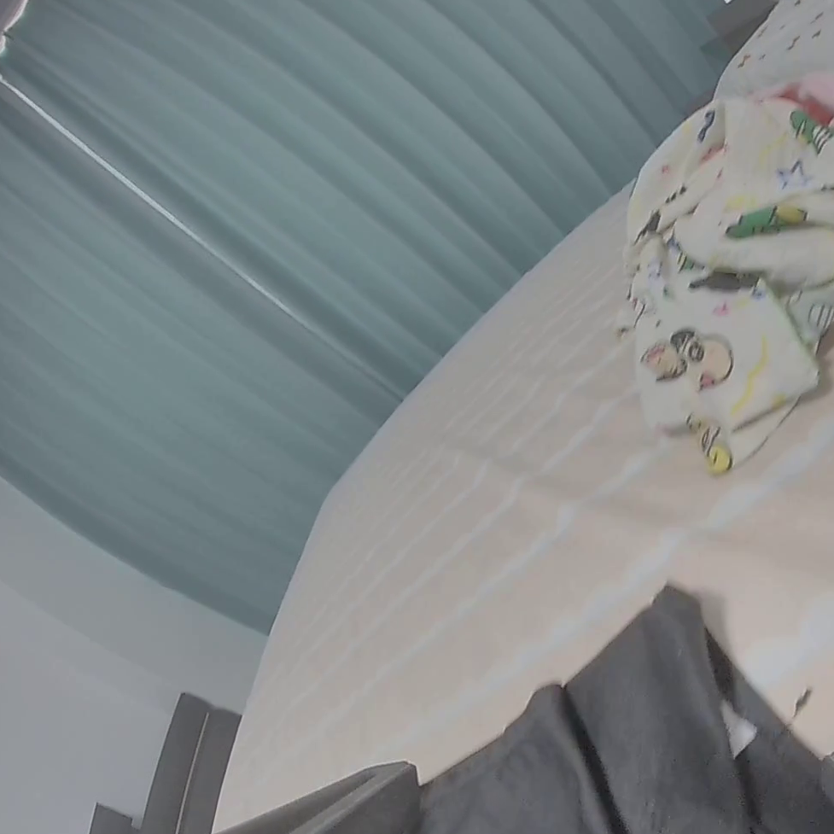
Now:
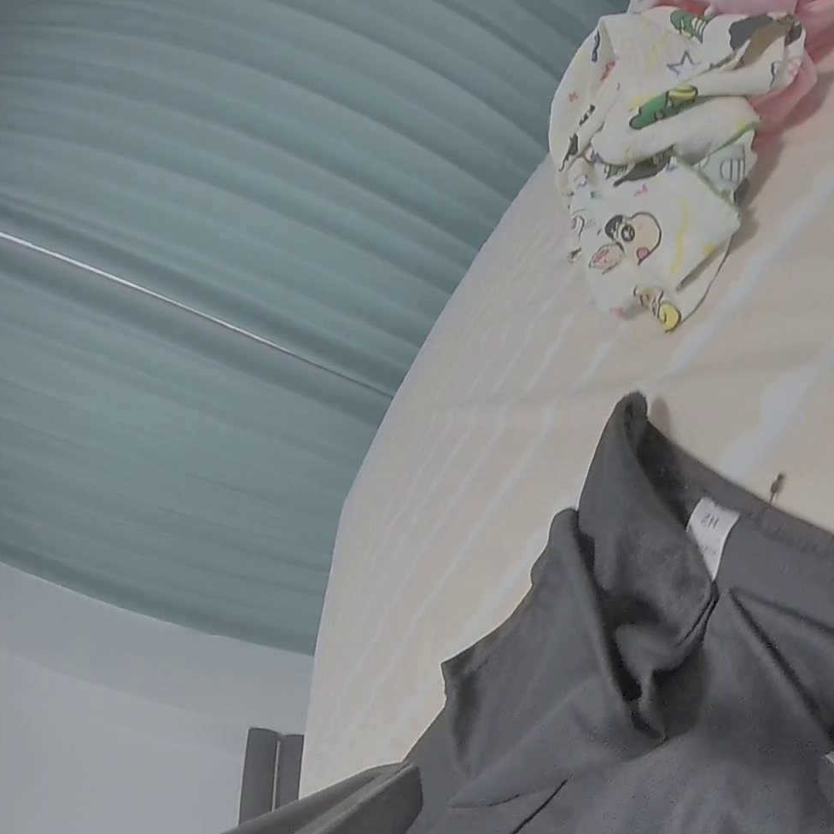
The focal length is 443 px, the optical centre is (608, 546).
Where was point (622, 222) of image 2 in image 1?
[693, 338]
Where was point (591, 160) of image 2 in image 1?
[667, 244]
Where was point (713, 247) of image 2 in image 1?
[782, 398]
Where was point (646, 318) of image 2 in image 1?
[691, 445]
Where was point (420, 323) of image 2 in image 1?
[441, 329]
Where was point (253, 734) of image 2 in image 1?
[185, 700]
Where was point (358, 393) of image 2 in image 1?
[364, 383]
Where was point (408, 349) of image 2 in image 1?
[424, 353]
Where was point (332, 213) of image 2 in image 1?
[386, 202]
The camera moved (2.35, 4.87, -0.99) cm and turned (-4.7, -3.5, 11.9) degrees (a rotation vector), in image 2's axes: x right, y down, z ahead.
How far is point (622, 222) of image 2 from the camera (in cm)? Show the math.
In image 1: (693, 338)
Lens distortion: too large to triangulate
Depth by eye ≈ 21.8 cm
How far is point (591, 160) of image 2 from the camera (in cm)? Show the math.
In image 1: (667, 244)
Lens distortion: too large to triangulate
Depth by eye ≈ 27.8 cm
